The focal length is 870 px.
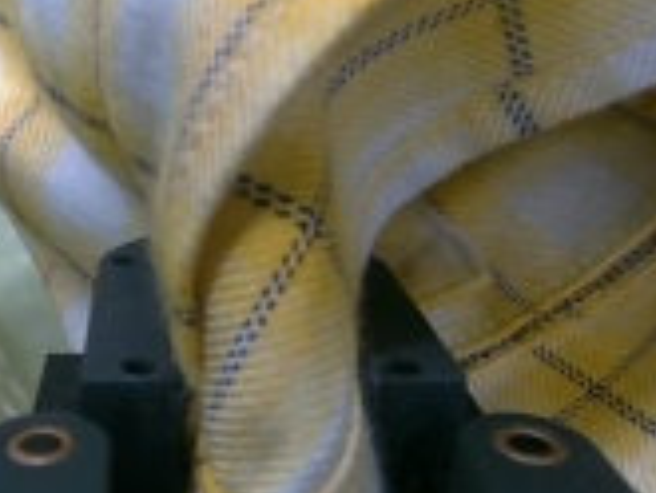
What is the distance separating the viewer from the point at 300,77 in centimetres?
6.6

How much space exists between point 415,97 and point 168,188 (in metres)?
0.022

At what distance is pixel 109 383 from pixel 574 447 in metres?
0.039

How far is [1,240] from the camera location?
26.2 centimetres

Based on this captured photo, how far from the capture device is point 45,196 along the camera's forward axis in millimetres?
103

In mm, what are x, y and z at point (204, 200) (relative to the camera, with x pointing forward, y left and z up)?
(68, 10, 4)

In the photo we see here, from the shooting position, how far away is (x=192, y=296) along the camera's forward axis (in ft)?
0.241

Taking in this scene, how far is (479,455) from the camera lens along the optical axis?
0.238 ft

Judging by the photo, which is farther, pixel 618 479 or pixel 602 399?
pixel 602 399

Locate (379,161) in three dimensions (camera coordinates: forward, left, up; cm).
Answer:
(7.7, -0.4, 0.7)

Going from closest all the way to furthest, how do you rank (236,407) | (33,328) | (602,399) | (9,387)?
(236,407) < (602,399) < (9,387) < (33,328)

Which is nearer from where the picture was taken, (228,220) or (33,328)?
(228,220)

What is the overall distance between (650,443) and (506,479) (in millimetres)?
38

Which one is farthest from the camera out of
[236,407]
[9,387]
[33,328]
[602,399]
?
[33,328]

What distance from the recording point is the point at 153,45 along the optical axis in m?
0.075

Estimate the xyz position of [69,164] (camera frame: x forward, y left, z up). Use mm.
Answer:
(98, 30, 10)

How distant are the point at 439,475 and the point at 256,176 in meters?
0.031

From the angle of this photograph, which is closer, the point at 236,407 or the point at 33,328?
the point at 236,407

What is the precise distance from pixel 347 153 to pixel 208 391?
23mm

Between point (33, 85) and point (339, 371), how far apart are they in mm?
57

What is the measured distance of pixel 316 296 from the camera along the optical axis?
0.231ft

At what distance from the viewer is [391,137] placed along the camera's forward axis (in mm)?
77

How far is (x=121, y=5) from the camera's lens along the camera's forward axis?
0.078 m
